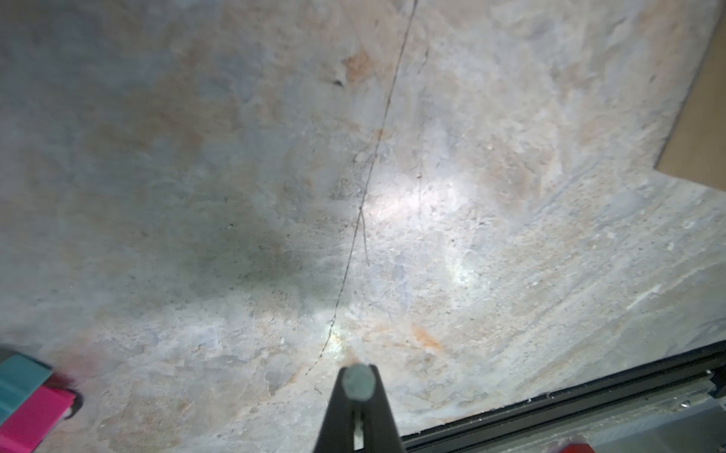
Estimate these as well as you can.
The camera sees the nail at pixel [356, 381] at a depth of 8.3 cm.
For the surface at [534, 369] versus the surface at [549, 116], closer to the camera is the surface at [549, 116].
The surface at [462, 181] appears at a camera distance of 9.6 cm.
Comparing the surface at [60, 384] and the surface at [214, 140], the smaller distance from the camera belongs to the surface at [214, 140].
From where the picture was taken, the surface at [116, 266] is about 8.7 cm away.
Taking depth into account, the nail at pixel [356, 381] and the surface at [316, 229] are 5.0 cm apart.
